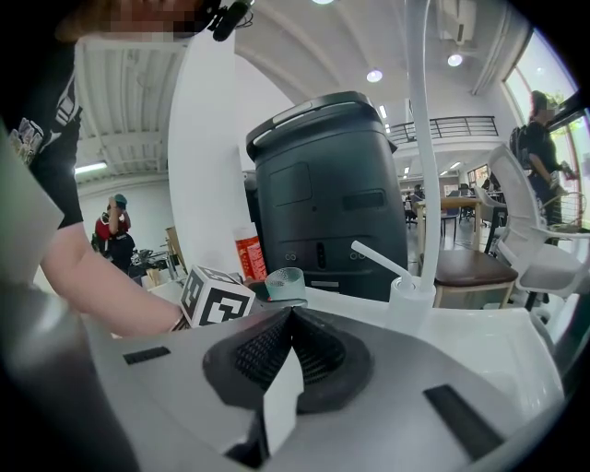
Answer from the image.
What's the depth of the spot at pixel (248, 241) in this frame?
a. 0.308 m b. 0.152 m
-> a
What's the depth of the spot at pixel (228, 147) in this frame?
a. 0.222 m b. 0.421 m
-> b
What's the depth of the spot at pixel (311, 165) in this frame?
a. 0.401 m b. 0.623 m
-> a
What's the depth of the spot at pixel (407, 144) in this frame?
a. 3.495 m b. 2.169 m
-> a
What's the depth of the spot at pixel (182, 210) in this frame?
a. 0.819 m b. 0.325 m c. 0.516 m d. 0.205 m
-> b
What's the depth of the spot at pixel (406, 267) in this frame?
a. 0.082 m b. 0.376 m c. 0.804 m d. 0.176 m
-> b
